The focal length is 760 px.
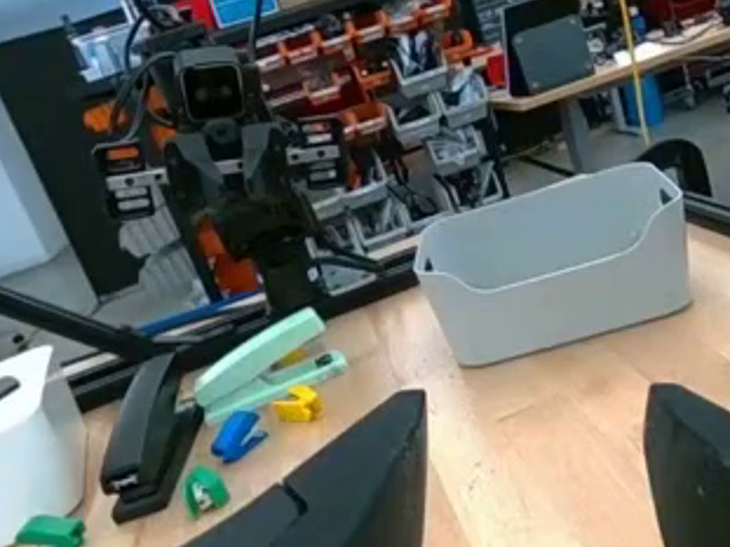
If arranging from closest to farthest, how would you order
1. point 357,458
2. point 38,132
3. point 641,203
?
point 357,458, point 641,203, point 38,132

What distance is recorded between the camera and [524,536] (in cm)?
35.8

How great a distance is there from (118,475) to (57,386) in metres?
0.17

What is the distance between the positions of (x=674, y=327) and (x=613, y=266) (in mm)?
59

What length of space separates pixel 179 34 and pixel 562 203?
13.20 inches

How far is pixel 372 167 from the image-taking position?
7.918ft

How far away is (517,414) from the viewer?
1.528 feet

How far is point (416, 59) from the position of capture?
2300 millimetres

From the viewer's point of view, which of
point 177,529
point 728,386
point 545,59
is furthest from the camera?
point 545,59

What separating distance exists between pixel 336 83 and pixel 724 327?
202.6 cm

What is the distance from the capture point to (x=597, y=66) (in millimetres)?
2345

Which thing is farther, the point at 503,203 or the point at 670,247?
the point at 503,203

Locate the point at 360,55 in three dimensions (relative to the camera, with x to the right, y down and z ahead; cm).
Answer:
(-0.5, -66.1, 234.1)

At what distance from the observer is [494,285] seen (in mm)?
645

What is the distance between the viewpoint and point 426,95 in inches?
91.46

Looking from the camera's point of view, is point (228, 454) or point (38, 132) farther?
point (38, 132)

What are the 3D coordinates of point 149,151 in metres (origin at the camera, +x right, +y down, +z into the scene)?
(-0.156, -0.089, 0.585)

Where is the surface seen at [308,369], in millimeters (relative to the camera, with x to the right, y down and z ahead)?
(-43, 78, 626)

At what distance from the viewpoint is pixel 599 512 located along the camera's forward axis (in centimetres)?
35.3

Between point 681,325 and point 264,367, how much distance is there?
1.052 ft

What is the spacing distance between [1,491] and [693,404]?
1.772 feet

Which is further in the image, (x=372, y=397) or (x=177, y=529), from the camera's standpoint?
(x=372, y=397)

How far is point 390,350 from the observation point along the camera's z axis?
2.072 feet
